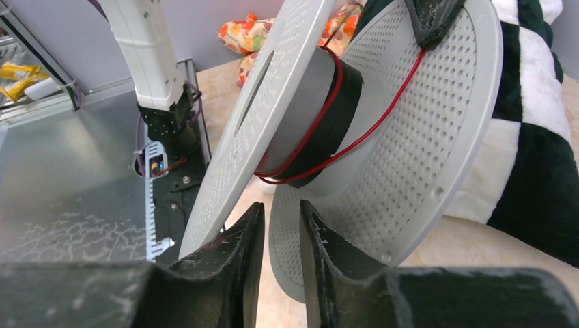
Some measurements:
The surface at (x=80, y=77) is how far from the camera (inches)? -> About 28.6in from the camera.
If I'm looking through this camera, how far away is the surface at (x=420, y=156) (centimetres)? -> Its depth is about 11.7cm.
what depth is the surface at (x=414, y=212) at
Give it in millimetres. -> Depth: 109mm.
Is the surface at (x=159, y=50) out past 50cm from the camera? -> no
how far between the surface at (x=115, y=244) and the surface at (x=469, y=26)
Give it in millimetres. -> I'd say 552mm.
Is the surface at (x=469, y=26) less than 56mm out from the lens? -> no
